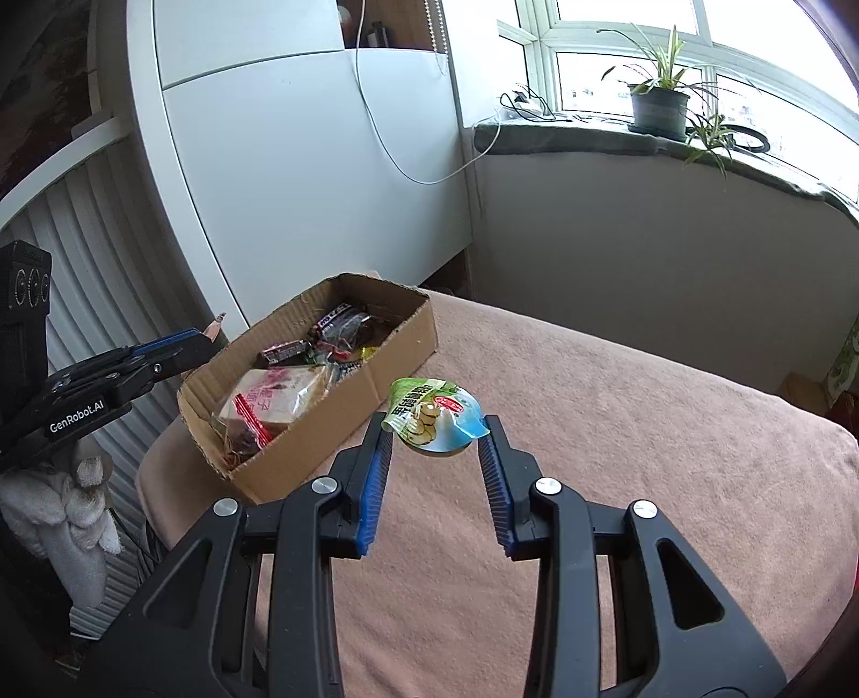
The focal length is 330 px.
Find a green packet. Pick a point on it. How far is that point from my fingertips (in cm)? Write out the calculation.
Where the fingertips would meet: at (434, 430), depth ≈ 12.9 cm
Green packet: at (434, 415), depth ≈ 10.7 cm
Forward = object depth - fingertip depth = 10.7 - 12.9 = -2.2 cm
Right of the fingertips ≈ 0.0 cm
Down from the fingertips ≈ -1.1 cm
Total distance = sqrt(forward^2 + right^2 + down^2) = sqrt((-2.2)^2 + 0.0^2 + (-1.1)^2) = 2.5 cm
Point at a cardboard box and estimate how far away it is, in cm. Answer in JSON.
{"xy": [284, 464], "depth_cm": 22.2}
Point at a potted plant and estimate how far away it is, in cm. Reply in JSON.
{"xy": [657, 97], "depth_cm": 40.5}
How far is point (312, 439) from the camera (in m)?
0.240
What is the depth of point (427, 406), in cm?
11.0
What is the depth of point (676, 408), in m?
0.241
